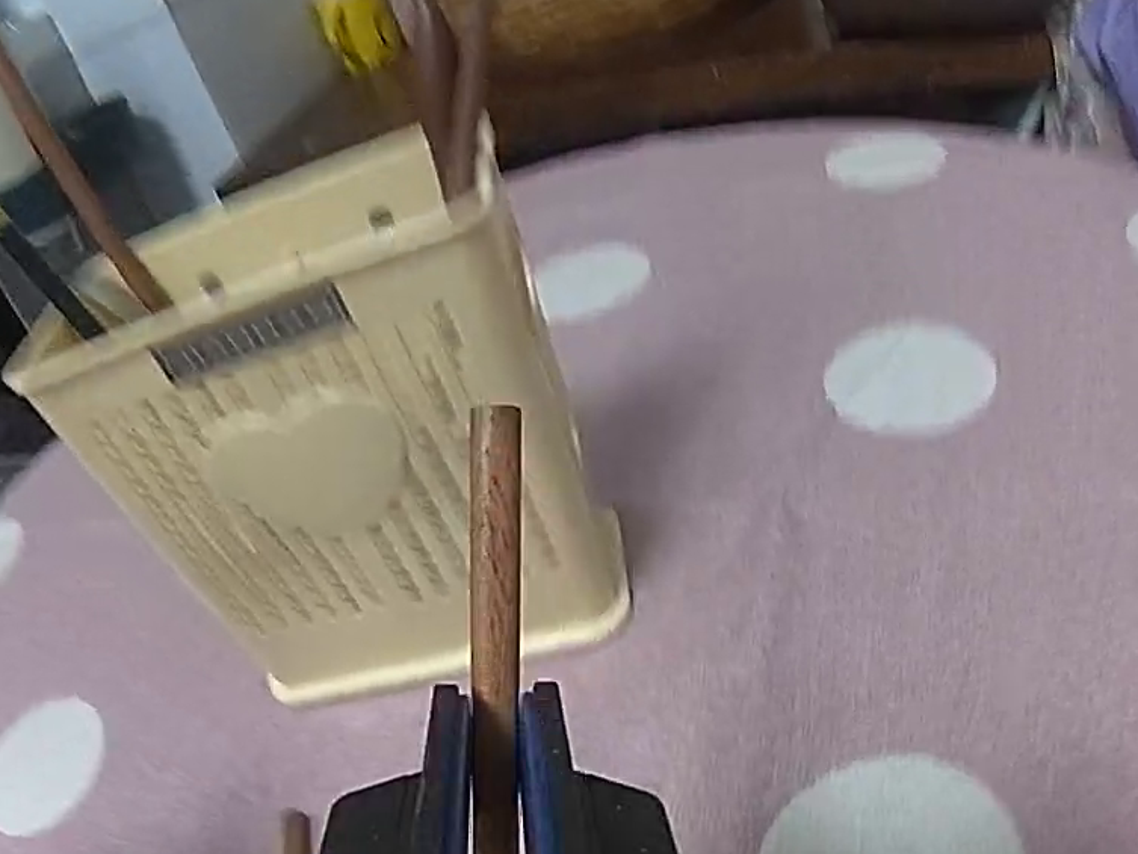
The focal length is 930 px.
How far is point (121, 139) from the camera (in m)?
0.866
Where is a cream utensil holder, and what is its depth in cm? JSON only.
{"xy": [283, 425], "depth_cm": 23.9}
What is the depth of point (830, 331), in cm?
37.4
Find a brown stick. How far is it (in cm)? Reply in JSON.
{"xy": [49, 145], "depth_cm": 25.6}
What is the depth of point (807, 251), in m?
0.426
